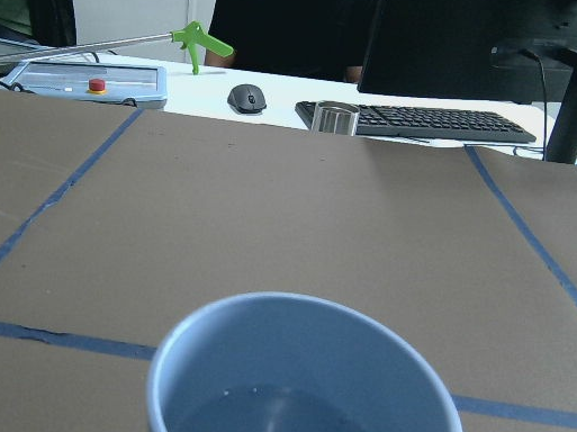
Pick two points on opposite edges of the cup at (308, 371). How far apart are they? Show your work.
Real span ≈ 7.6 cm
Opposite edges: (150, 371), (434, 371)
Span in pixels = 434 − 150 = 284 px
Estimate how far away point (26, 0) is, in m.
1.581
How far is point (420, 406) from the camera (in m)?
0.139
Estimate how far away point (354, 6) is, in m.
1.427
